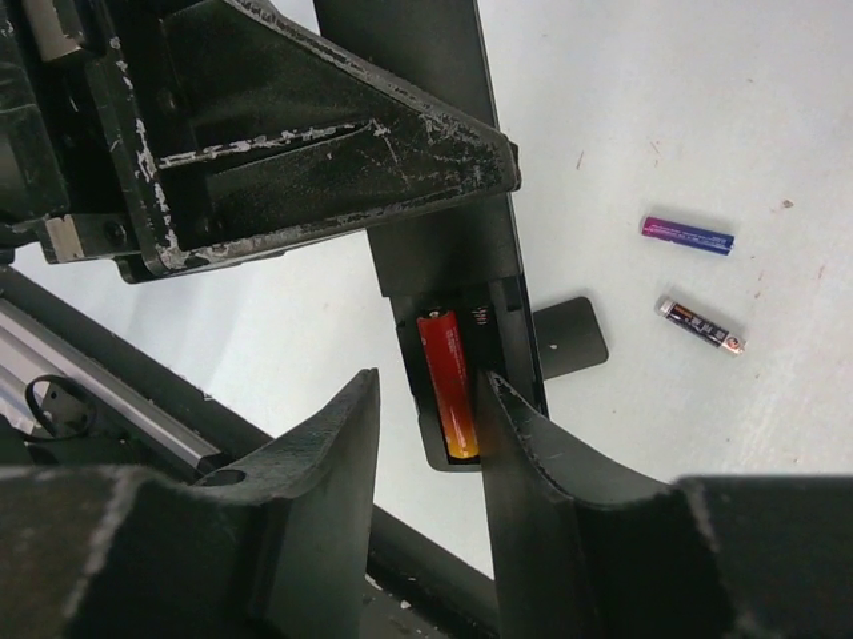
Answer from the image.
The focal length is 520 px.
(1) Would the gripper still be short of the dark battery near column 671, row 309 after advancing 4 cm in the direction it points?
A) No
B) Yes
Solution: B
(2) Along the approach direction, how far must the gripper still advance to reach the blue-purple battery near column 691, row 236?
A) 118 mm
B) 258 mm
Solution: A
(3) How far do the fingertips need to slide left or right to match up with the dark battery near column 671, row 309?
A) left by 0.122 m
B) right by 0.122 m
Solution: B
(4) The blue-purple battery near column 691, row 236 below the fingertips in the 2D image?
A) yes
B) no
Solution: B
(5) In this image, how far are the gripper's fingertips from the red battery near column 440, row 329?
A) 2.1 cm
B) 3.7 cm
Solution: A
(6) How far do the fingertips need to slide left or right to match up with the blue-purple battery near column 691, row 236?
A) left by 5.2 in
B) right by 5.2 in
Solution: B
